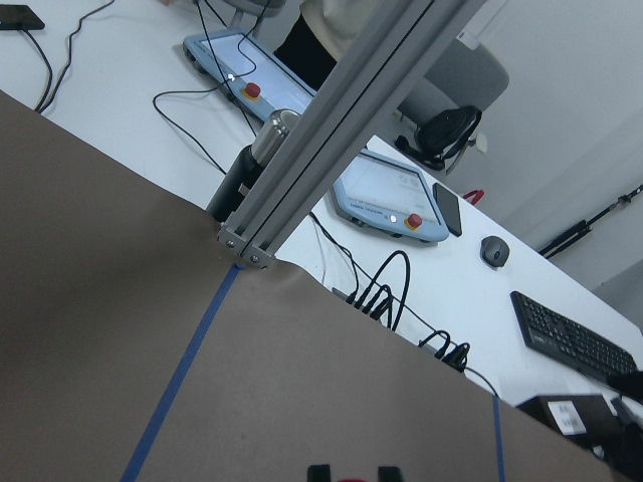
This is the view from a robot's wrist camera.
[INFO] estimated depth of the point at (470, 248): 1.10 meters
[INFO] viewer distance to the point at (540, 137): 2.25 meters
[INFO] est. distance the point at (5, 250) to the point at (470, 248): 0.94 meters
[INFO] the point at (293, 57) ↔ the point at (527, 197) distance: 1.61 meters
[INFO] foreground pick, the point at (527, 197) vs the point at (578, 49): The point at (578, 49)
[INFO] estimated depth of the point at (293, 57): 1.36 meters
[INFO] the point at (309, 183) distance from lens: 0.46 meters
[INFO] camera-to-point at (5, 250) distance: 0.39 meters
